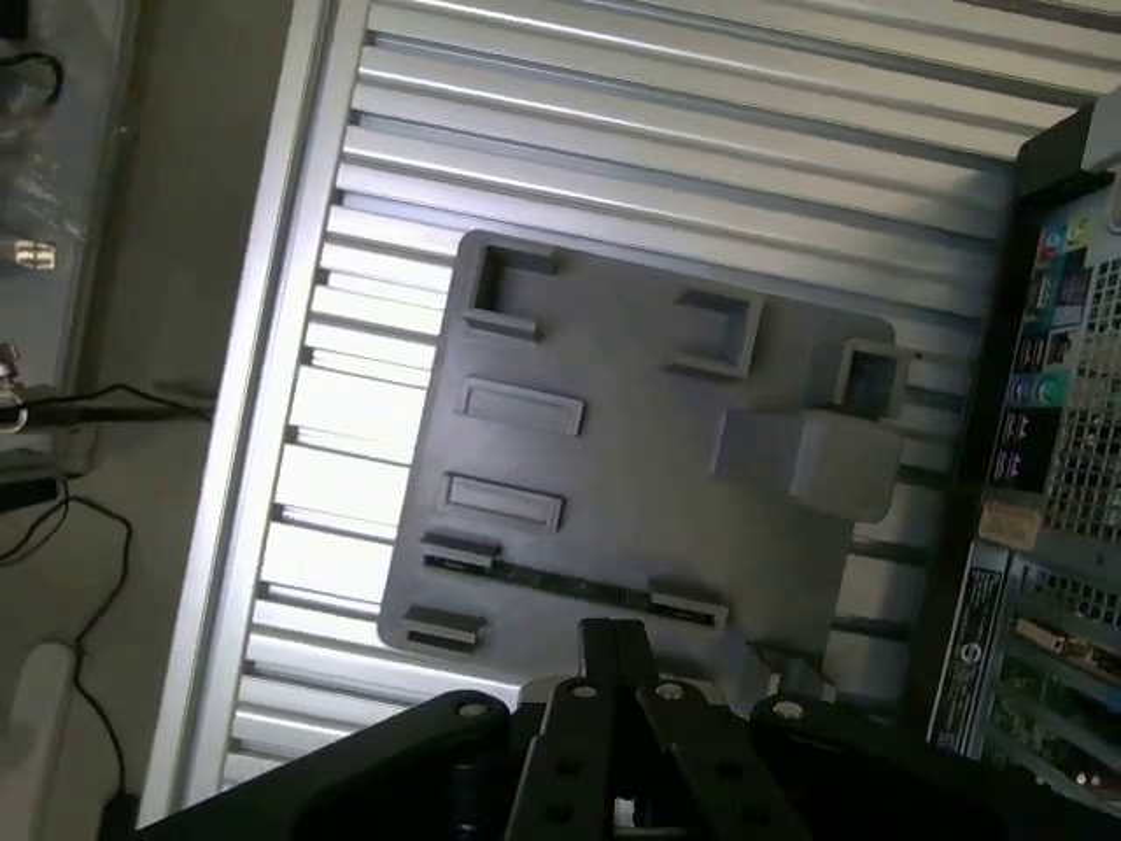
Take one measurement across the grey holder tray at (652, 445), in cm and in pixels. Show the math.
Real span ≈ 21.5 cm
Edges: (420, 439), (849, 531)
Span in pixels = √((849 − 420)² + (531 − 439)²) = 439 px
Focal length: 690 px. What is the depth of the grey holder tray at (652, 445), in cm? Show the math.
Distance from the camera = focal length × real span / span in pixels = 690 × 21.5 / 439 = 33.8 cm
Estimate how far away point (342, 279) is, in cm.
34.4
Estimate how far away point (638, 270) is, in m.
0.334
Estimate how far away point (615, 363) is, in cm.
33.3
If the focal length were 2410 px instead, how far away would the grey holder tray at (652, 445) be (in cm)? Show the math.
Distance from the camera = focal length × real span / span in pixels = 2410 × 21.5 / 439 = 118.0 cm
